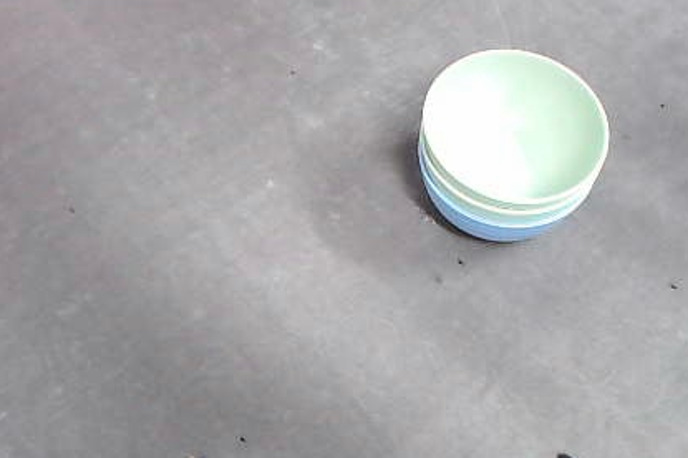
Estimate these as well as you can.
Q: camera to the stacked bowls distance pls
[A] 0.64 meters
[B] 0.30 meters
[C] 0.21 meters
[D] 0.44 meters
A: A
Q: Determine whether the stacked bowls is wider than 0.2 meters.
[A] No
[B] Yes
A: A
